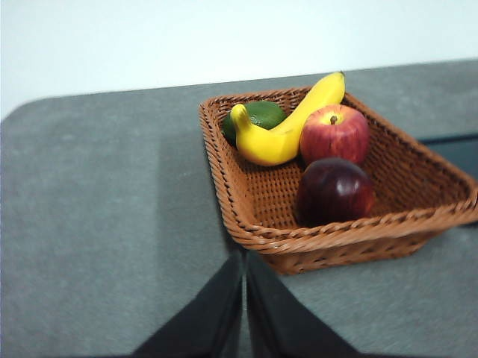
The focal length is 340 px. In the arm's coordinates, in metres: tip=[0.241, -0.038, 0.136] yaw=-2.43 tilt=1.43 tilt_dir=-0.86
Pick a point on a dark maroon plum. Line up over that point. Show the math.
Dark maroon plum: pixel (334, 191)
Where the gripper would land: below the picture
Offset right in the picture ~ 0.067 m
Offset up in the picture ~ 0.131 m
Picture right, in the arm's axes = (cos(yaw), sin(yaw)) = (cos(-2.43), sin(-2.43)) = (-0.757, -0.653)
Picture up, in the arm's axes = (-sin(yaw), cos(yaw)) = (0.653, -0.757)
Move = offset right * picture right + offset up * picture up = 0.067 * (-0.757, -0.653) + 0.131 * (0.653, -0.757) = (0.035, -0.143) m
New position = tip + move = (0.241, -0.038) + (0.035, -0.143) = (0.276, -0.181) m
Length of the move = sqrt(0.035**2 + (-0.143)**2) = 0.147 m
Lined up before the move (within 0.02 m)? 0.147 >= 0.02, so no
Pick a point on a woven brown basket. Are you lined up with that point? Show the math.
Woven brown basket: pixel (246, 224)
Where the gripper would land: below the picture
Offset right in the picture ~ 0.000 m
Offset up in the picture ~ 0.087 m
Picture right, in the arm's axes = (cos(yaw), sin(yaw)) = (cos(-2.43), sin(-2.43)) = (-0.757, -0.653)
Picture up, in the arm's axes = (-sin(yaw), cos(yaw)) = (0.653, -0.757)
Move = offset right * picture right + offset up * picture up = 0.000 * (-0.757, -0.653) + 0.087 * (0.653, -0.757) = (0.057, -0.066) m
New position = tip + move = (0.241, -0.038) + (0.057, -0.066) = (0.298, -0.104) m
Length of the move = sqrt(0.057**2 + (-0.066)**2) = 0.087 m
Lined up (within 0.02 m)? 0.087 >= 0.02, so no
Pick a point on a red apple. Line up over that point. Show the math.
Red apple: pixel (335, 133)
Where the gripper would land: below the picture
Offset right in the picture ~ 0.085 m
Offset up in the picture ~ 0.212 m
Picture right, in the arm's axes = (cos(yaw), sin(yaw)) = (cos(-2.43), sin(-2.43)) = (-0.757, -0.653)
Picture up, in the arm's axes = (-sin(yaw), cos(yaw)) = (0.653, -0.757)
Move = offset right * picture right + offset up * picture up = 0.085 * (-0.757, -0.653) + 0.212 * (0.653, -0.757) = (0.074, -0.216) m
New position = tip + move = (0.241, -0.038) + (0.074, -0.216) = (0.315, -0.254) m
Length of the move = sqrt(0.074**2 + (-0.216)**2) = 0.228 m
Lined up before the move (within 0.02 m)? 0.228 >= 0.02, so no
